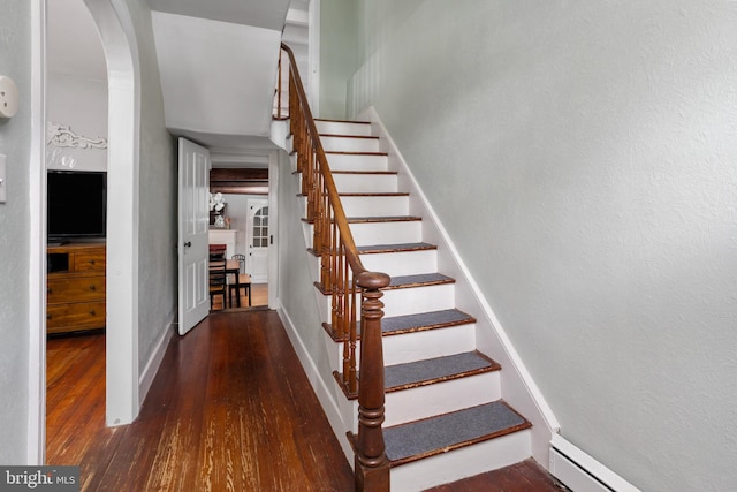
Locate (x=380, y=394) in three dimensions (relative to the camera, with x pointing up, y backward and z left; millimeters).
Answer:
(-622, -1459, -51)

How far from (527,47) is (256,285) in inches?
333

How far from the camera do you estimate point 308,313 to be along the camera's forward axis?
9.20 ft

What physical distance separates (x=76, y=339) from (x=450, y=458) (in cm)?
384

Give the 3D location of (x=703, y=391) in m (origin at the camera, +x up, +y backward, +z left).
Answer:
(-0.48, -1.14, -1.10)

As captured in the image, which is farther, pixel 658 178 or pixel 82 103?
pixel 82 103

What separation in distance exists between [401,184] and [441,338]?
153cm

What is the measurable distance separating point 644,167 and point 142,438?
274 cm

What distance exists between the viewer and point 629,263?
1.34 m

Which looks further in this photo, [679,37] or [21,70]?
[679,37]

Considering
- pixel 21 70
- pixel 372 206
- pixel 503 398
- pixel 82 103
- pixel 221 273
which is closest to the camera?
pixel 21 70

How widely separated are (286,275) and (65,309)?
7.25 ft

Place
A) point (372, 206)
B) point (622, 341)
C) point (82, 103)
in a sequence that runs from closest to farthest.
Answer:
point (622, 341), point (372, 206), point (82, 103)

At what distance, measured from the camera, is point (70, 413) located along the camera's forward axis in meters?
2.18

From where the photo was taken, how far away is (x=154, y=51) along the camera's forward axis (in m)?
2.70

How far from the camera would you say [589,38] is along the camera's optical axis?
4.84 feet

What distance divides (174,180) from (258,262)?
5.78 metres

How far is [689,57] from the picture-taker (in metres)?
1.15

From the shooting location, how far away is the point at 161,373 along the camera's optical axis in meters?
2.75

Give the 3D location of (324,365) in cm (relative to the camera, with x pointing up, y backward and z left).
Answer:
(-79, -230, 29)

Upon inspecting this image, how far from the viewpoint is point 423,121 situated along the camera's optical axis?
2832mm

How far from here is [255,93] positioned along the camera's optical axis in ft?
10.7

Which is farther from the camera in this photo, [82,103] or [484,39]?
[82,103]
